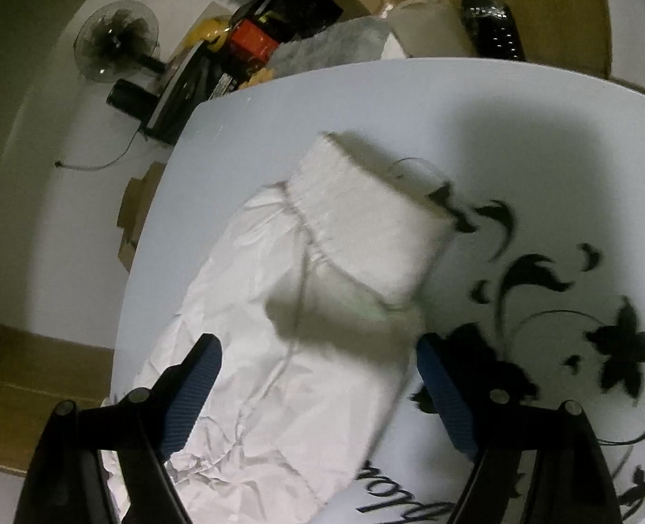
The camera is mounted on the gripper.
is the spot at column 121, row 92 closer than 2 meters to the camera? yes
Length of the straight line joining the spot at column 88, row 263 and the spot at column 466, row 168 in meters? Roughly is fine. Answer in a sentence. My estimate is 2.01 meters.
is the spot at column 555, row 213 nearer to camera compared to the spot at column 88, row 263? yes
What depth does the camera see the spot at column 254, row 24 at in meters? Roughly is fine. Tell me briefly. Roughly 1.16 meters.
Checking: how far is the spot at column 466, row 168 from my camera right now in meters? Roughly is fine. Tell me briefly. Looks like 0.11 meters.
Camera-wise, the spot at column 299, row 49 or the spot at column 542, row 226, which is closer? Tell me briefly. The spot at column 542, row 226, it seems.
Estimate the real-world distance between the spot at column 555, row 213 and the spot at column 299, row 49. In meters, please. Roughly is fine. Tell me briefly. Approximately 1.36 meters.
